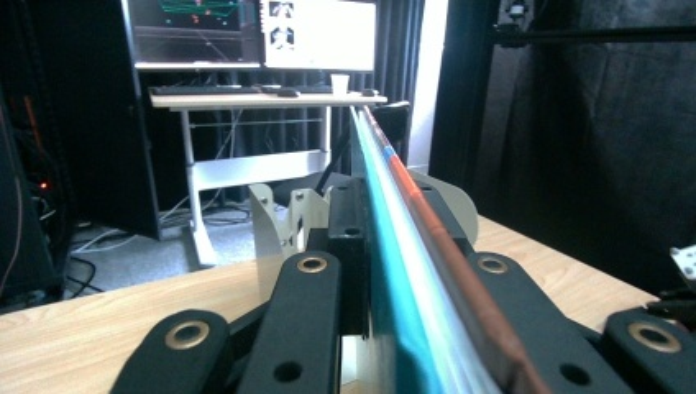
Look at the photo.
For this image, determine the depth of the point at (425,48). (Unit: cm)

246.2 centimetres, roughly.

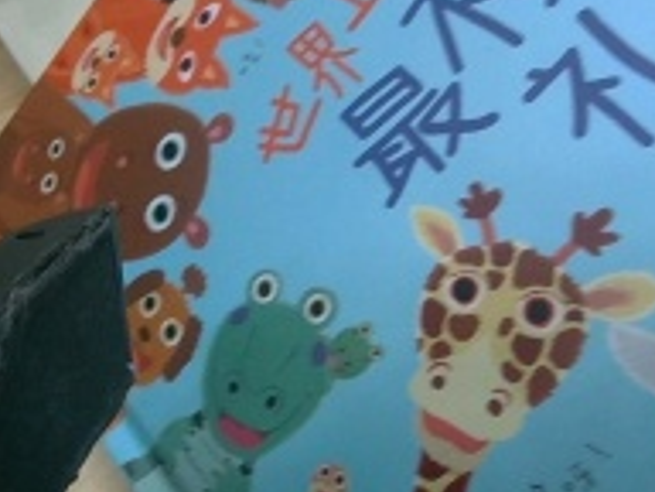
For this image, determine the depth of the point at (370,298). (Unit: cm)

15.9 centimetres, roughly.

